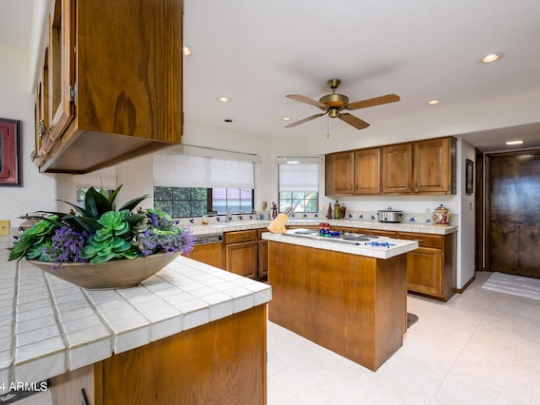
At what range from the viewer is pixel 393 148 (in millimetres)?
4146

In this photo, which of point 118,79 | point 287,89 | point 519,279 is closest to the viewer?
point 118,79

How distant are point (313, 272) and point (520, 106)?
9.97 feet

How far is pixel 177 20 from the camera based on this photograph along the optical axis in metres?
0.95

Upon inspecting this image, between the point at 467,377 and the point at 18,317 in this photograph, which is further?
the point at 467,377

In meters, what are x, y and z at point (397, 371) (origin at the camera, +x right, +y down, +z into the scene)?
(0.99, 1.30, 2.08)

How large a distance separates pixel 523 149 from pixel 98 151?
5870mm

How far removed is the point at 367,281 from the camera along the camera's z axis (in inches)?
83.1

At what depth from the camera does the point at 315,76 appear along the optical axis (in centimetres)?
264

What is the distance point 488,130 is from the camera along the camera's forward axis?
10.8 feet

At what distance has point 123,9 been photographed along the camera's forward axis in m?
0.83

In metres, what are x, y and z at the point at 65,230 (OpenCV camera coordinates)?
(-0.67, 0.09, 0.94)

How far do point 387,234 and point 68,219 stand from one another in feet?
12.3

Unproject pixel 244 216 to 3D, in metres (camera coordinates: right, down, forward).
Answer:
(-0.44, 0.25, 4.95)

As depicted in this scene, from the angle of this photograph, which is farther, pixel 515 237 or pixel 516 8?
pixel 515 237

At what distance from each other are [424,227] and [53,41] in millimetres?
3934

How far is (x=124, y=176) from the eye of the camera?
356 cm

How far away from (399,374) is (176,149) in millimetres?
3640

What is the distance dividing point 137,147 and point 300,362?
2.05 metres

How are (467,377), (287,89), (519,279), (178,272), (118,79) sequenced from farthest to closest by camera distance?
(519,279)
(287,89)
(467,377)
(178,272)
(118,79)

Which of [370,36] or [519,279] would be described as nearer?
[370,36]

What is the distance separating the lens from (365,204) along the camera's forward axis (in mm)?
4836

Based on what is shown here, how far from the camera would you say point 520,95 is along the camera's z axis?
299 cm
